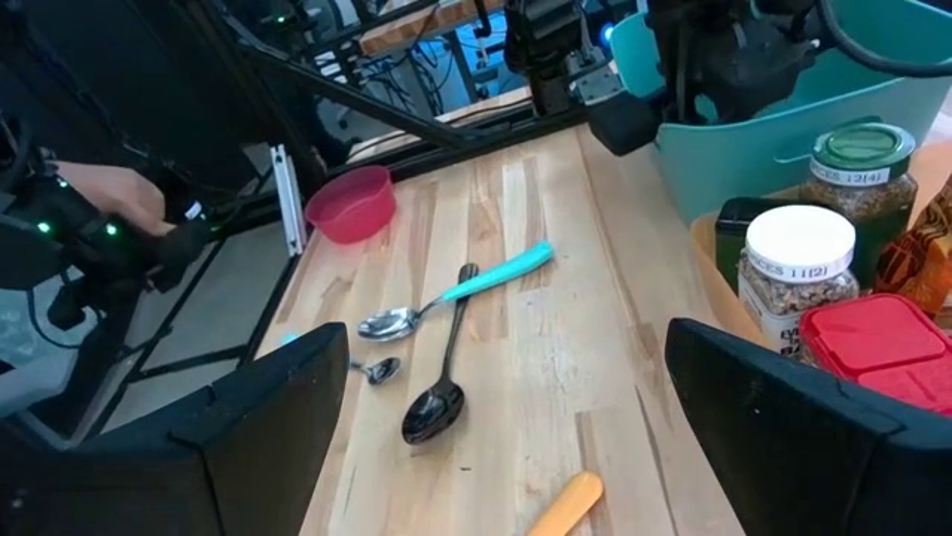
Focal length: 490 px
Q: How far would my fingertips travel in a straight line to get to the green-lidded jar at column 860, row 183 (inches)?
A: Around 10.1 inches.
Q: If the gripper moves 2 inches in the direction it points, is it still short of the brown packet, or not?
A: Yes.
Q: Which horizontal and vertical shift centers the end effector on the teal basket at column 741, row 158 (inches)?
A: 6.6 inches right, 0.4 inches up.
